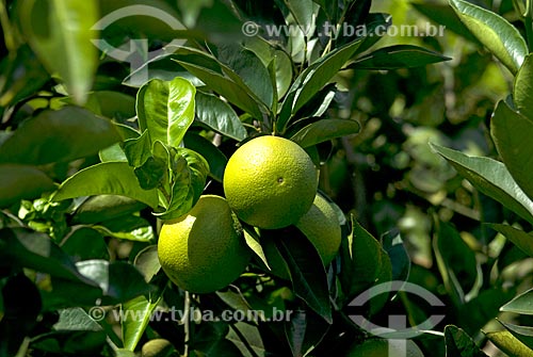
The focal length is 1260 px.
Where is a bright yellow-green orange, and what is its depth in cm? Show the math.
Location: (204, 247)
Opposite edges: (184, 289), (224, 199)
Apparent size = √((224 - 184)² + (289 - 199)²) = 98 px
True size ≈ 7.4 cm
Depth = focal length × true size / apparent size = 1260 × 7.4 / 98 = 95.1 cm
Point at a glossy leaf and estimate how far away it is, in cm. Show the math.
Location: (107, 183)
Opposite edges: (63, 182), (156, 191)
Apparent size = √((156 - 63)² + (191 - 182)²) = 93 px
True size ≈ 7.0 cm
Depth = focal length × true size / apparent size = 1260 × 7.0 / 93 = 94.8 cm
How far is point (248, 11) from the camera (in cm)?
113.4
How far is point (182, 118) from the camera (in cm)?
96.4
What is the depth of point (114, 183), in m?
0.954
